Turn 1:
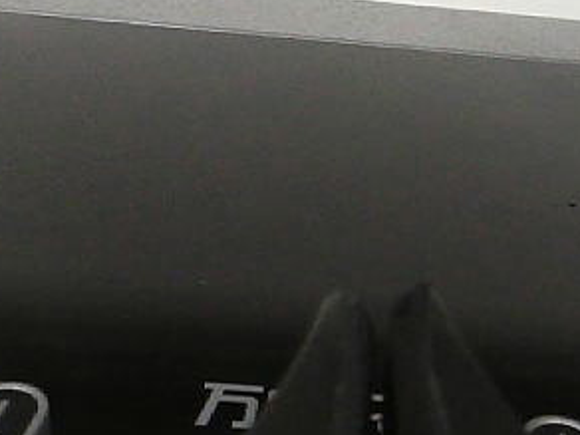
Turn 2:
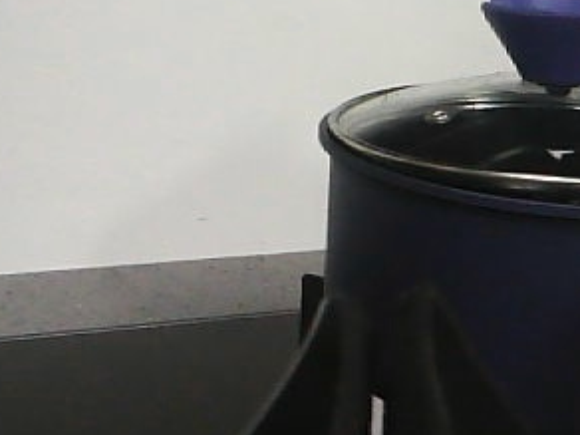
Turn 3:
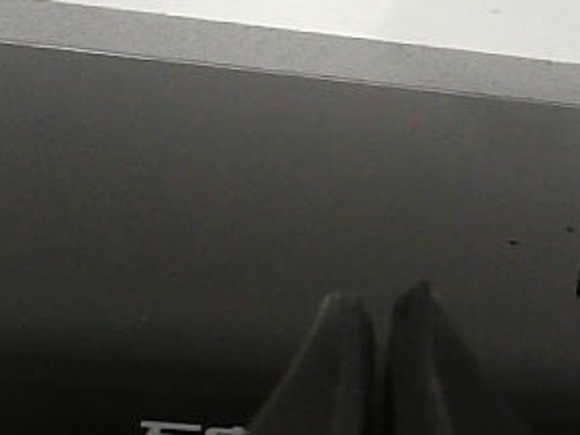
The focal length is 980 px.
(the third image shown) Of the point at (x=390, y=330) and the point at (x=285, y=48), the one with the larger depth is the point at (x=285, y=48).
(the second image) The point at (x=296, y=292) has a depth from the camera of 584 millimetres.
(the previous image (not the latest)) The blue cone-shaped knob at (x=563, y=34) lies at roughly 320 millimetres from the camera.
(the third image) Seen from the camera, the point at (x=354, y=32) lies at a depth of 566 millimetres.
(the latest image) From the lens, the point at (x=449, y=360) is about 96 millimetres away.
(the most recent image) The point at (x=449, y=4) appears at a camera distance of 558 millimetres.
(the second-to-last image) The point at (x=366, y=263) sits 334 millimetres from the camera.
